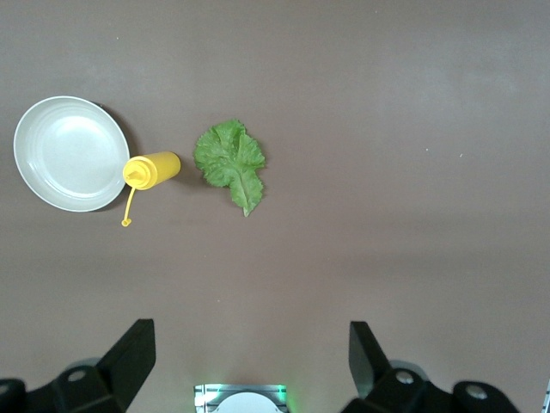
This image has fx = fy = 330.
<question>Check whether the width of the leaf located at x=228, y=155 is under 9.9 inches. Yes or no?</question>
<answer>yes</answer>
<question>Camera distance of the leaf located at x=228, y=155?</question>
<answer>Looks like 0.583 metres.</answer>
